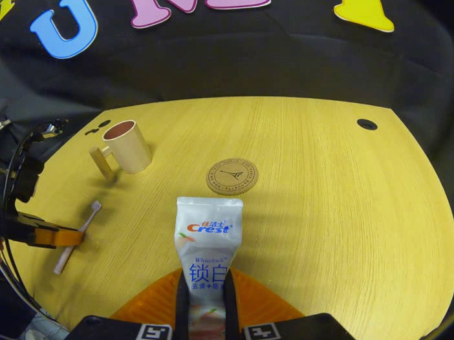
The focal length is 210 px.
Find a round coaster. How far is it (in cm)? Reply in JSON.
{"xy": [232, 174], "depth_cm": 35.8}
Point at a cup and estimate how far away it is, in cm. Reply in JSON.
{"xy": [126, 145], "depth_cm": 37.8}
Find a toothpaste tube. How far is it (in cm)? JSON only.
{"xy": [209, 216], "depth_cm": 13.2}
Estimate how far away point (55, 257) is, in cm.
30.1
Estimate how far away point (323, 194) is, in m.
0.281
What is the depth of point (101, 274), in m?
0.266
